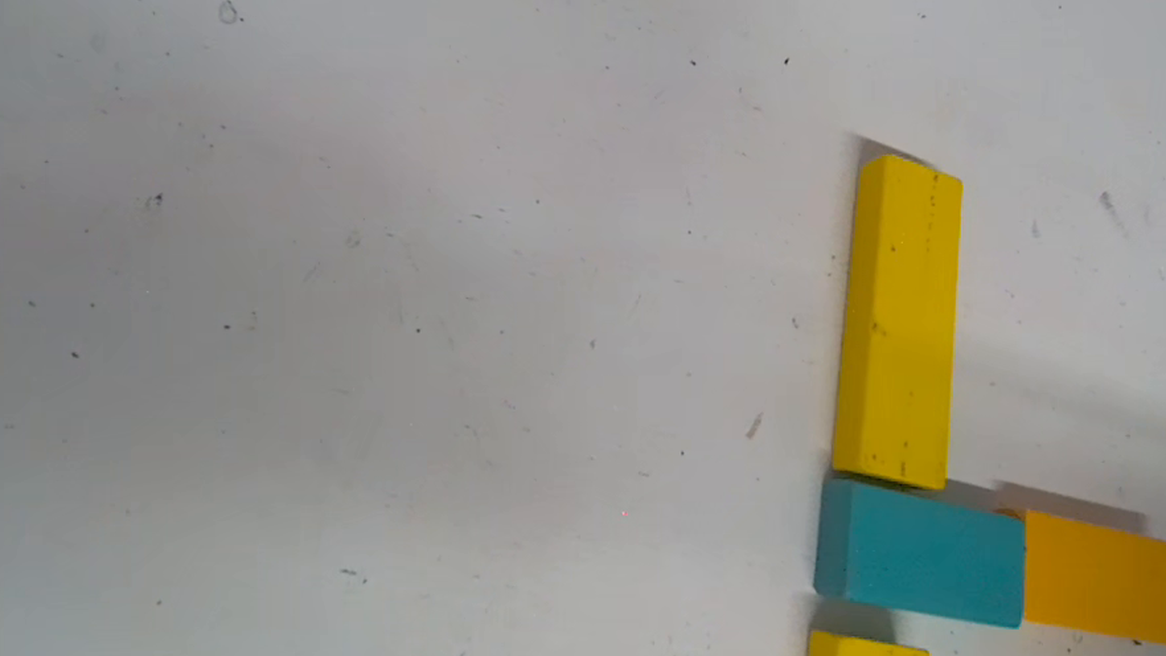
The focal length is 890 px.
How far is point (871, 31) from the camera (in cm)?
29.3
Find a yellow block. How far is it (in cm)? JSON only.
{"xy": [898, 331], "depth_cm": 25.7}
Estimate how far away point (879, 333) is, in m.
0.254
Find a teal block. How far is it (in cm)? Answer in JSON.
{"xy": [924, 557], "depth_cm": 24.4}
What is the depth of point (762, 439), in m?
0.249
